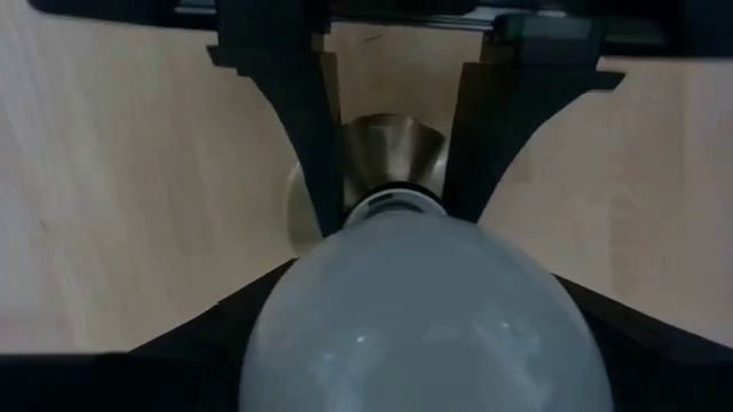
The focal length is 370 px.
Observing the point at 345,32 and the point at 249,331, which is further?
the point at 345,32

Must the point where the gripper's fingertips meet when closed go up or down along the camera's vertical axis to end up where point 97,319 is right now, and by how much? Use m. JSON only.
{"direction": "down", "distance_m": 0.039}

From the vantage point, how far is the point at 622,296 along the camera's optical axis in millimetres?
203

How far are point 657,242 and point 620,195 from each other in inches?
1.38

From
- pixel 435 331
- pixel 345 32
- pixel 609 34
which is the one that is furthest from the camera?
pixel 345 32

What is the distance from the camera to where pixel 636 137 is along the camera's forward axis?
19.1cm

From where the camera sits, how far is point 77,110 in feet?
0.582

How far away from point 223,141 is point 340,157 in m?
0.093

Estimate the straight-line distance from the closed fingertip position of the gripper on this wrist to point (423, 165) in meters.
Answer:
0.083

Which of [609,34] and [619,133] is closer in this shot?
[609,34]

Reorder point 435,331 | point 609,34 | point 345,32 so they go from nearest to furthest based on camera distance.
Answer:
point 435,331 < point 609,34 < point 345,32

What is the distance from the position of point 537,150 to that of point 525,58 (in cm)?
10.8

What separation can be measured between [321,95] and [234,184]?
0.104 m

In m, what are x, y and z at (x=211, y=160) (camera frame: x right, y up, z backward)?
(-0.078, 0.024, -0.184)

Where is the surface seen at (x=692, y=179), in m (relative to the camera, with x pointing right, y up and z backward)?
(0.172, 0.016, -0.195)

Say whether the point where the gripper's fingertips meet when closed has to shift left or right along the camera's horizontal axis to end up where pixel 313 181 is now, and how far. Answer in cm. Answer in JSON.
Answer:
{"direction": "left", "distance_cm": 2.8}

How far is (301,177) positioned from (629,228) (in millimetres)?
176

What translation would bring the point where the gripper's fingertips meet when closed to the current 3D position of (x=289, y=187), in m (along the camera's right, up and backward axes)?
(-0.050, 0.030, -0.078)

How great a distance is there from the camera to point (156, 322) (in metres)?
0.194

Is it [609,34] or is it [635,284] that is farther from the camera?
[635,284]

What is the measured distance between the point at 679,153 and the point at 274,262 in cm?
22.0

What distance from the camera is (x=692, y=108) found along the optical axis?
0.622 feet

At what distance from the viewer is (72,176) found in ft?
0.596

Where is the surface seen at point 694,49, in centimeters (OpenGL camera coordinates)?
(7.2, 3.5, -8.1)

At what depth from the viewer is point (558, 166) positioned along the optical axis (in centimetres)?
19.1

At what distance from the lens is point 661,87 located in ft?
0.615

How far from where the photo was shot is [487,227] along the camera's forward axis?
195 mm
